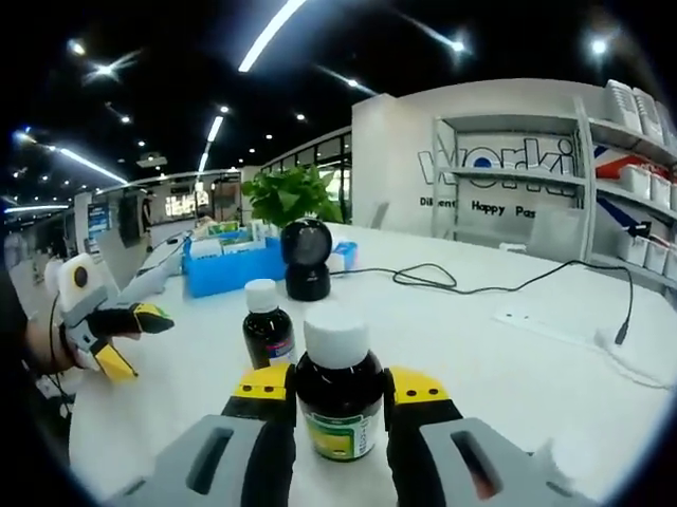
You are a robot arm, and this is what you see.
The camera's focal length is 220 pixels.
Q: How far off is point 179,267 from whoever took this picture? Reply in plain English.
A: Maybe 19.3 inches.
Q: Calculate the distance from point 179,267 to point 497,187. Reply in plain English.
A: About 105.2 inches.
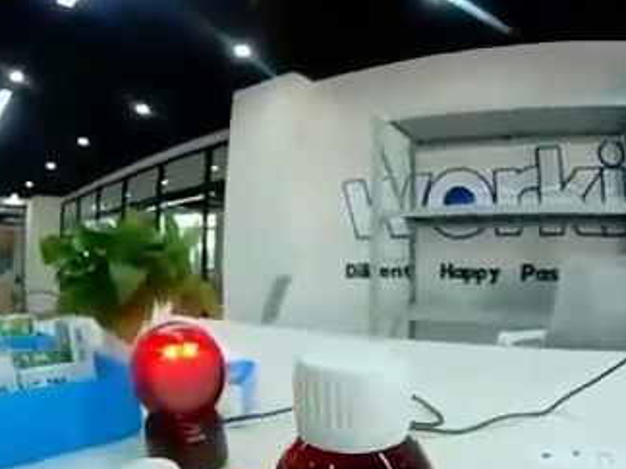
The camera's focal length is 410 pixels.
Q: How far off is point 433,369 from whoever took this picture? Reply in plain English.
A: Maybe 26.9 inches.
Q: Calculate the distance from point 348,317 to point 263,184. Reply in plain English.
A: About 51.1 inches.
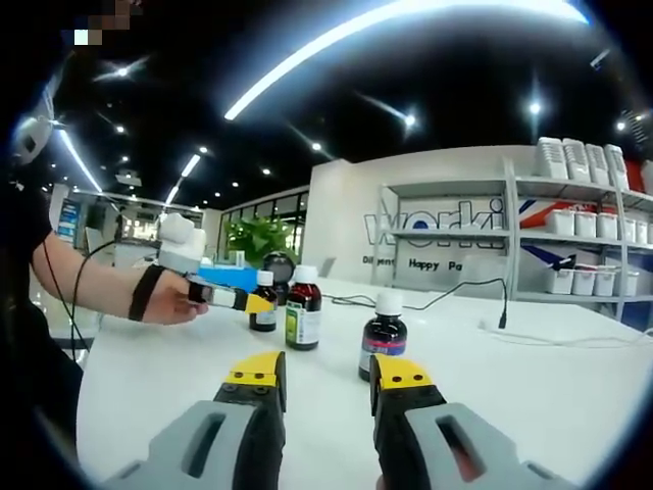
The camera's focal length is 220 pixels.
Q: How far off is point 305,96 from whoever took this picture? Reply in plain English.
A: Maybe 83.8 inches.
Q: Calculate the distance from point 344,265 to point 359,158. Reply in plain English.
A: About 72.4 inches.
